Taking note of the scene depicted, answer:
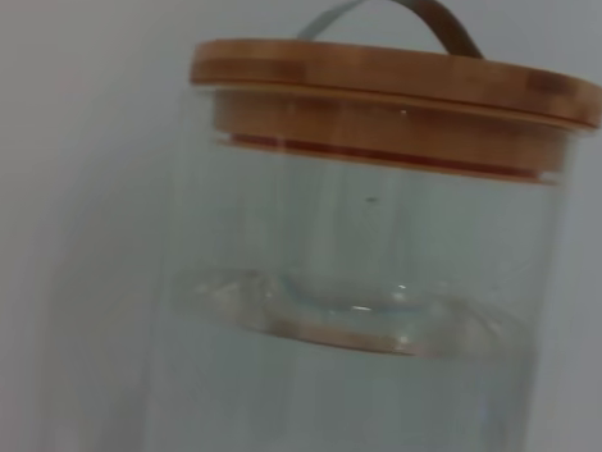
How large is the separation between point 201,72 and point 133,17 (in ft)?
0.44

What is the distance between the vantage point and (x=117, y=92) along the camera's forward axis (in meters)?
0.38

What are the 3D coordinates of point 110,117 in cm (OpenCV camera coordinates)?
(-9.3, -5.3, 38.3)

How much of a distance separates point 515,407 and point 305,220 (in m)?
0.31

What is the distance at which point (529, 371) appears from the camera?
52.3 centimetres

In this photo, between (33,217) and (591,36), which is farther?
(591,36)

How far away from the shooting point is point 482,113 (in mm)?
228

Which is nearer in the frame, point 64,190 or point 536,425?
point 64,190

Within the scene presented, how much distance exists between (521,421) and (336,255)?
1.017ft

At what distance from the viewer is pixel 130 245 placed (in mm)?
393

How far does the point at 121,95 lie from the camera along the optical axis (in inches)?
15.06

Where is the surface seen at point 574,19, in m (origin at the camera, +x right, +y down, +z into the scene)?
(0.156, -0.118, 0.453)

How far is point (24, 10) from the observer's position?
1.214ft

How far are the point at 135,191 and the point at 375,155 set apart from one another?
18.6 cm

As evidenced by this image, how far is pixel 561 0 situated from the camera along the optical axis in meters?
0.45

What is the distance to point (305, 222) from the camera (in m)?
0.28

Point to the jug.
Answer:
(355, 416)
